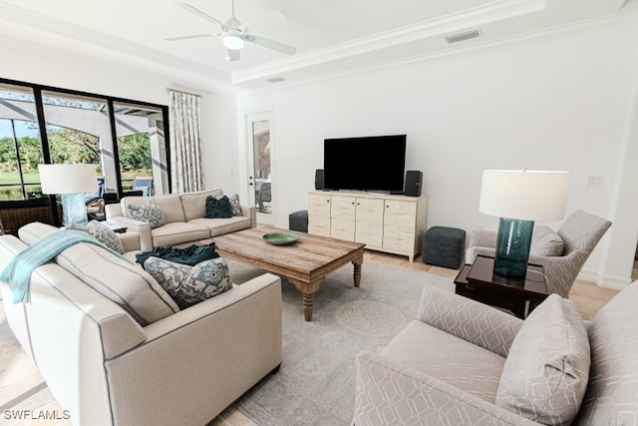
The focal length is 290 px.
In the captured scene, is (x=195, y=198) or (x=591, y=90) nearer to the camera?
(x=591, y=90)

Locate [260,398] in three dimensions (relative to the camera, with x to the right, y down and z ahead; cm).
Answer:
(-32, 103, 164)

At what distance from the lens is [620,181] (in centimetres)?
290

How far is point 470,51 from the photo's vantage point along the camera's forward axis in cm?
361

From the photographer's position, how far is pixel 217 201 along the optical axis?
14.2 ft

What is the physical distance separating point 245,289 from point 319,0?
2750 mm

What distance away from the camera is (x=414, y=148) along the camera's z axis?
4145mm

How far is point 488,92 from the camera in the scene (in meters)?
3.57

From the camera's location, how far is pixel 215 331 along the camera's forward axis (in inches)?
54.4

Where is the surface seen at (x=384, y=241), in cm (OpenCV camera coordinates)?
(90, 40, 407)

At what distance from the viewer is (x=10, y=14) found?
293 centimetres

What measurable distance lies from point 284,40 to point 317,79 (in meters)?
1.21

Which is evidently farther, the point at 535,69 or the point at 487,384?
the point at 535,69

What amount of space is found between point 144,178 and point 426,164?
4.60 metres

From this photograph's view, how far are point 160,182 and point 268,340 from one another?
4561 mm

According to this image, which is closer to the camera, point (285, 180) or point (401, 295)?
point (401, 295)

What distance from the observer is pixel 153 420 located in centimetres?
119

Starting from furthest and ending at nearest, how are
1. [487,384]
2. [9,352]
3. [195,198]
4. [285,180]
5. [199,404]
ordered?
[285,180] > [195,198] > [9,352] > [199,404] > [487,384]

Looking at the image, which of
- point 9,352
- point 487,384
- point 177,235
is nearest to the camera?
point 487,384

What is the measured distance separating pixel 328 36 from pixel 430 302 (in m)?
3.38

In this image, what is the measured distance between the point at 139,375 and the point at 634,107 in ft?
14.2

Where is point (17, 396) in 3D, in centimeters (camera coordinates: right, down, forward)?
(-169, 103, 165)

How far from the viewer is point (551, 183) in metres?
1.58
